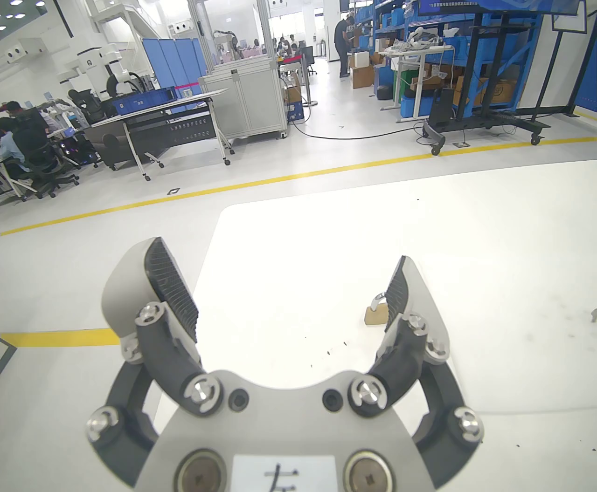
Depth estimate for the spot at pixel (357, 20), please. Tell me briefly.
14.6 feet or so.
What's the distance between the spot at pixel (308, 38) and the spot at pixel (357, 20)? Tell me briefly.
Approximately 7.3 feet.
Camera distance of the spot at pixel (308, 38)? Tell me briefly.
Approximately 20.0 feet.
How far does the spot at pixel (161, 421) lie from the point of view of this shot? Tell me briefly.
About 0.8 feet from the camera.
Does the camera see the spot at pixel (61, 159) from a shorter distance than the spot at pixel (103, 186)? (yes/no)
no
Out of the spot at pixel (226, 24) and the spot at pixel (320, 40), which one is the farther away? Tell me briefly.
the spot at pixel (320, 40)
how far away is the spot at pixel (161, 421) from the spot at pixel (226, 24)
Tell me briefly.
Around 11.2 feet.
